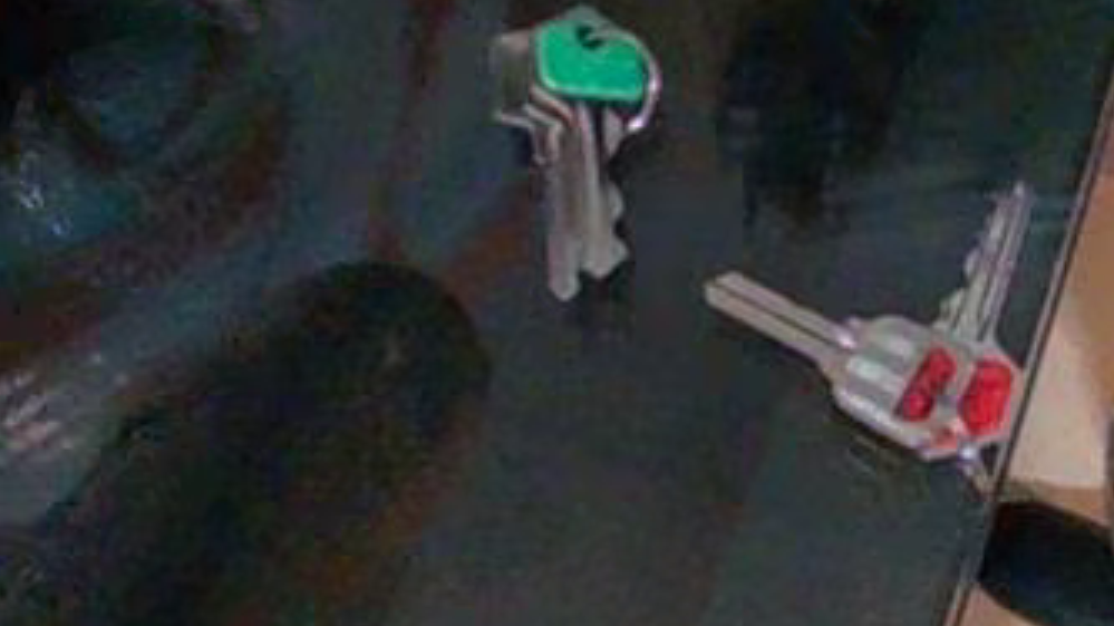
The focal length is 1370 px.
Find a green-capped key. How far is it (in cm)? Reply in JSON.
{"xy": [590, 65], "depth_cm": 24.6}
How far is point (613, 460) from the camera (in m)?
0.229
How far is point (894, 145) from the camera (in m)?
0.251
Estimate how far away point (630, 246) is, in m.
0.242
